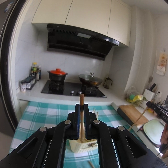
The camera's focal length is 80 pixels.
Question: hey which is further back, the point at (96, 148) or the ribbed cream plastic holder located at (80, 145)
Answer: the point at (96, 148)

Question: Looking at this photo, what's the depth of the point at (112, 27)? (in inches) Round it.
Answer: 31 inches

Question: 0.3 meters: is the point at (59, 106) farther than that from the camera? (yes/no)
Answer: yes

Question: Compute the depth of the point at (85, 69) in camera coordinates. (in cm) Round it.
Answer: 128 centimeters

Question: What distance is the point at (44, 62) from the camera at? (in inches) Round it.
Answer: 42 inches

